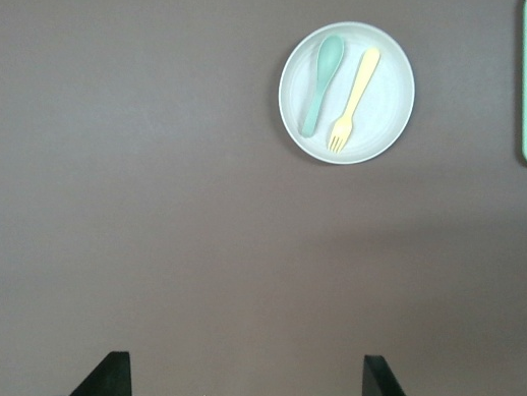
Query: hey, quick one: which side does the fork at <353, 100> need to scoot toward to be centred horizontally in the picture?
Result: left
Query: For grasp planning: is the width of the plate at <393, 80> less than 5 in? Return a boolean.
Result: false
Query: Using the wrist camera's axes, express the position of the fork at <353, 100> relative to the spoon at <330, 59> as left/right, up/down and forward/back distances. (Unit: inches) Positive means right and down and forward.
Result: (1.5, 2.1, 0.9)
